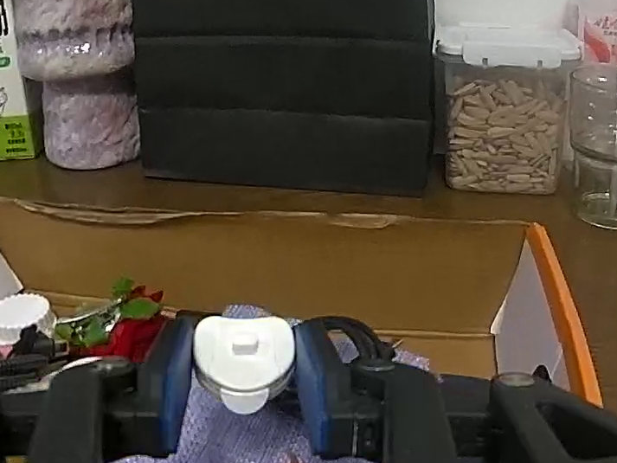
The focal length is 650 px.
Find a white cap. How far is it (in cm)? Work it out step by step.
Pixel: (244, 361)
Edge pixels: (244, 318), (244, 414)
Size in the image = 414 - 318 = 96 px
Physical size ~ 1.9 cm
Distance from the camera = focal length * physical size / size in the image = 650 * 1.9 / 96 = 12.9 cm
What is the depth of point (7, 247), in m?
0.38
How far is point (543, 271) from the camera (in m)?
0.26
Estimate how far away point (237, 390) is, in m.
0.12
